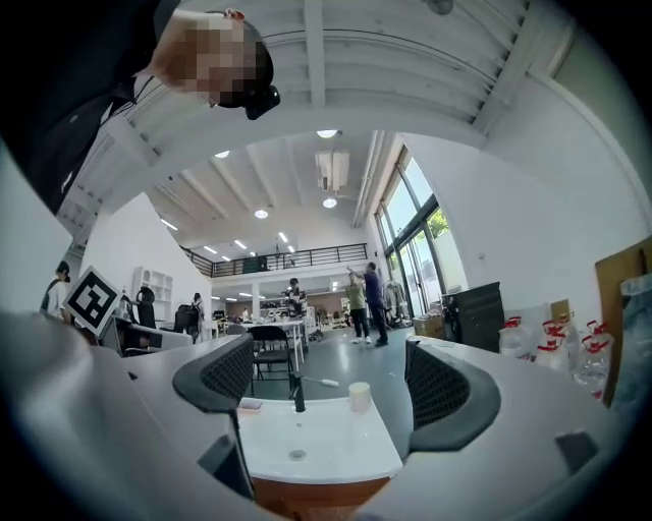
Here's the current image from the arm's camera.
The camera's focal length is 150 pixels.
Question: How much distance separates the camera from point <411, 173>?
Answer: 324.5 centimetres

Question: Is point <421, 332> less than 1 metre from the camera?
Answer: no

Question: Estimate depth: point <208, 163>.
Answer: 394.7 centimetres

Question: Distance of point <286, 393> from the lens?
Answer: 134.2 centimetres

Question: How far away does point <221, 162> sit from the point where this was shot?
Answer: 412.5 centimetres

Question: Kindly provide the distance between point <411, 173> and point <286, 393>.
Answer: 482.5 centimetres

